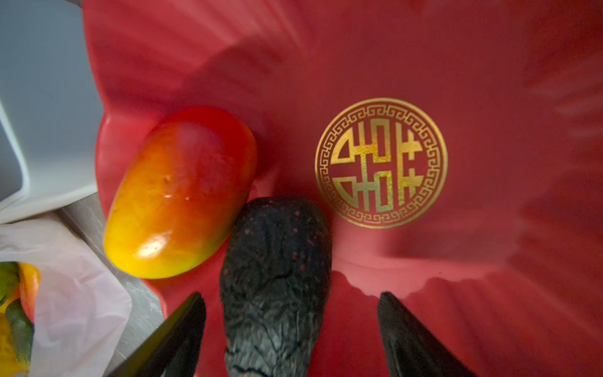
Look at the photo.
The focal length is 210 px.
Which side border of the image, left or right, has more space between it and the glossy yellow-red mango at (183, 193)?
Answer: right
If the gripper swept sideways toward the glossy yellow-red mango, which of its sides, left or right, would the gripper reach first, as seen from the camera?
Answer: right
